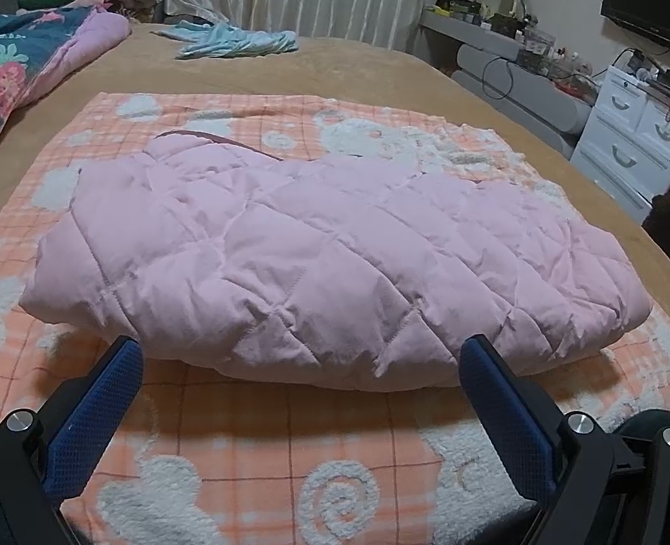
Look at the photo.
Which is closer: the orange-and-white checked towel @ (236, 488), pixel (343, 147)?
orange-and-white checked towel @ (236, 488)

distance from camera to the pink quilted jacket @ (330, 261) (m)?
0.263

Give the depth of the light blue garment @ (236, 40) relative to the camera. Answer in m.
1.109

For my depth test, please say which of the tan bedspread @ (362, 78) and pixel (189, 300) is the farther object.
tan bedspread @ (362, 78)

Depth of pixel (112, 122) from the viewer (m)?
0.596

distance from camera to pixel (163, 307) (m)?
0.209

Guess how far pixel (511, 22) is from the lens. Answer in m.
2.010

